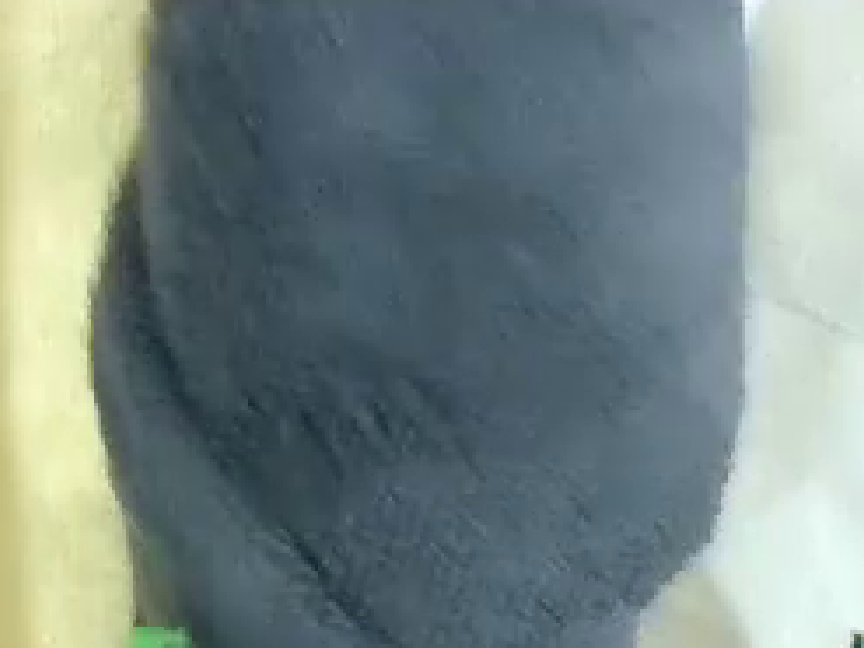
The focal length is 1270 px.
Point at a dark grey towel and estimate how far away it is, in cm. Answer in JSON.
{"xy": [421, 309], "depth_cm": 13.2}
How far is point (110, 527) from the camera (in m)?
0.173
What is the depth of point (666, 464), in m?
0.138
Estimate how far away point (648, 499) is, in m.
0.139
